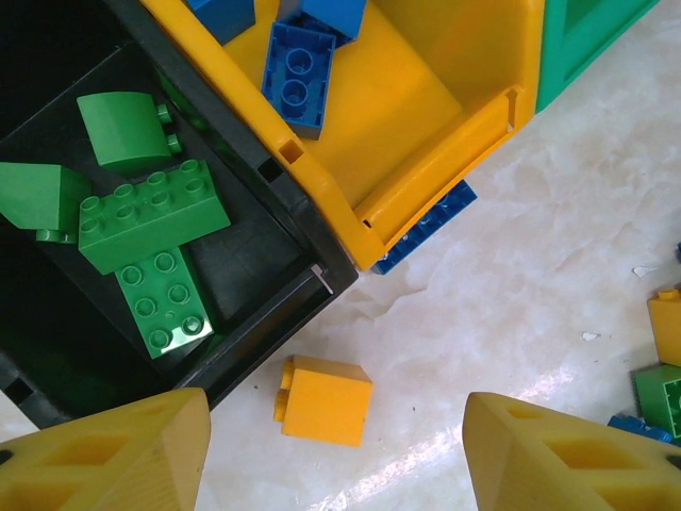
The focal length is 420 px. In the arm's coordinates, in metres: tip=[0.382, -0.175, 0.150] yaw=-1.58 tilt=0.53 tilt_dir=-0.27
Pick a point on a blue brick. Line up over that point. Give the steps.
Blue brick: pixel (226, 18)
Going straight down, the gripper lands at: (299, 336)
Gap right in the picture ≈ -0.039 m
Gap up in the picture ≈ 0.157 m
Picture right, in the arm's axes = (cos(yaw), sin(yaw)) = (cos(-1.58), sin(-1.58)) = (-0.009, -1.000)
Picture up, in the arm's axes = (-sin(yaw), cos(yaw)) = (1.000, -0.009)
Move = gap right × picture right + gap up × picture up = -0.039 × (-0.009, -1.000) + 0.157 × (1.000, -0.009) = (0.157, 0.038) m
Target = tip + move = (0.382, -0.175) + (0.157, 0.038) = (0.539, -0.137) m
Distance to move = √(0.157² + 0.038²) = 0.162 m
Lined up to begin with (within 0.02 m)? 0.162 ≥ 0.02, so no
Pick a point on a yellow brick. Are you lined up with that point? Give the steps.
Yellow brick: pixel (325, 396)
Going straight down, the gripper lands at: (299, 336)
Gap right in the picture ≈ 0.010 m
Gap up in the picture ≈ -0.024 m
Picture right, in the arm's axes = (cos(yaw), sin(yaw)) = (cos(-1.58), sin(-1.58)) = (-0.009, -1.000)
Picture up, in the arm's axes = (-sin(yaw), cos(yaw)) = (1.000, -0.009)
Move = gap right × picture right + gap up × picture up = 0.010 × (-0.009, -1.000) + (-0.024) × (1.000, -0.009) = (-0.024, -0.010) m
Target = tip + move = (0.382, -0.175) + (-0.024, -0.010) = (0.358, -0.185) m
Distance to move = √((-0.024)² + (-0.010)²) = 0.026 m
Lined up (within 0.02 m)? 0.026 ≥ 0.02, so no
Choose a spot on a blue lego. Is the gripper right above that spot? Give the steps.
Blue lego: pixel (462, 194)
Going straight down, the gripper lands at: (299, 336)
Gap right in the picture ≈ 0.081 m
Gap up in the picture ≈ 0.076 m
Picture right, in the arm's axes = (cos(yaw), sin(yaw)) = (cos(-1.58), sin(-1.58)) = (-0.009, -1.000)
Picture up, in the arm's axes = (-sin(yaw), cos(yaw)) = (1.000, -0.009)
Move = gap right × picture right + gap up × picture up = 0.081 × (-0.009, -1.000) + 0.076 × (1.000, -0.009) = (0.075, -0.082) m
Target = tip + move = (0.382, -0.175) + (0.075, -0.082) = (0.457, -0.257) m
Distance to move = √(0.075² + (-0.082)²) = 0.111 m
Lined up (within 0.02 m)? 0.111 ≥ 0.02, so no
